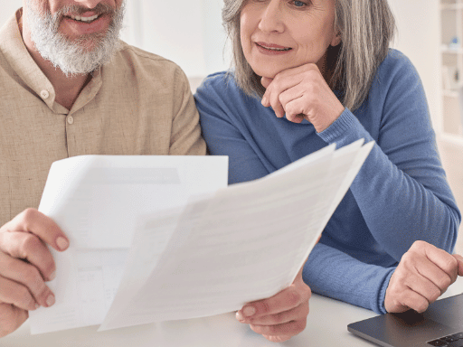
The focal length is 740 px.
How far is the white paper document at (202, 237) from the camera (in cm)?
77.1
